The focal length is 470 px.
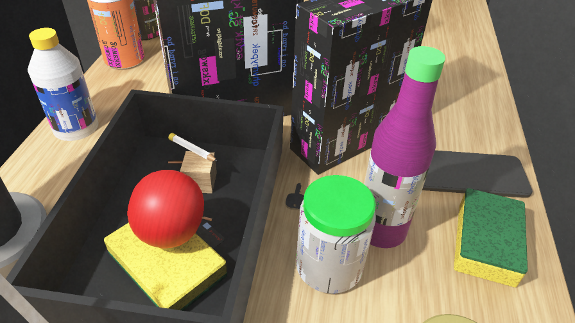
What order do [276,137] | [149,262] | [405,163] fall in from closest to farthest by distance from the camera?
[405,163] → [149,262] → [276,137]

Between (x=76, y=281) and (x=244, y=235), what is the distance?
0.189 m

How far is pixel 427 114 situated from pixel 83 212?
1.220 ft

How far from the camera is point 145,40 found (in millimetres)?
852

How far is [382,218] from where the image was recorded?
1.653ft

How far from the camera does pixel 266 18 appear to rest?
58.7cm

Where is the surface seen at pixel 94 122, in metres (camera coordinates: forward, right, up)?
(0.664, -0.270, 0.054)

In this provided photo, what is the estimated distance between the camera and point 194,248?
49.2 cm

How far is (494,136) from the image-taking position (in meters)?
0.687

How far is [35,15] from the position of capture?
115.0 centimetres

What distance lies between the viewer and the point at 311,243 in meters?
0.445

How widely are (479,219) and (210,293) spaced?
305 millimetres

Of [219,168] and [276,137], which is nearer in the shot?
[276,137]

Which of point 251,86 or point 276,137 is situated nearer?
point 276,137

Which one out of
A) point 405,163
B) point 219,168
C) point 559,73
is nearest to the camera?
point 405,163

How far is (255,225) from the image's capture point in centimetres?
47.3

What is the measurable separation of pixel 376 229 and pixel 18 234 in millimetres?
378

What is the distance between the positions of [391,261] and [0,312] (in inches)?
14.56

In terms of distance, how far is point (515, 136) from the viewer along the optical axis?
0.687 m

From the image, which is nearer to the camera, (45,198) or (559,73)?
(45,198)

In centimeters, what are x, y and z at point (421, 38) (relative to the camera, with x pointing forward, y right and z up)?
(57.7, 16.4, 15.0)

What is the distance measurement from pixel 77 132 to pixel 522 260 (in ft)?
1.869

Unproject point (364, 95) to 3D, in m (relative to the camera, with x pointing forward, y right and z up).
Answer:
(0.575, 0.093, 0.080)
